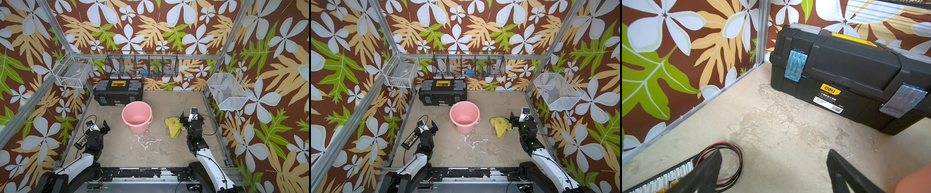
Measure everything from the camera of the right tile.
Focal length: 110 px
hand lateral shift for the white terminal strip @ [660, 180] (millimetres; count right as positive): -161
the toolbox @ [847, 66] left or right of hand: right
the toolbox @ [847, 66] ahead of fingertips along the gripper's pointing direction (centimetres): 19.4
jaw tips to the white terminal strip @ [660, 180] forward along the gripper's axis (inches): 0.9
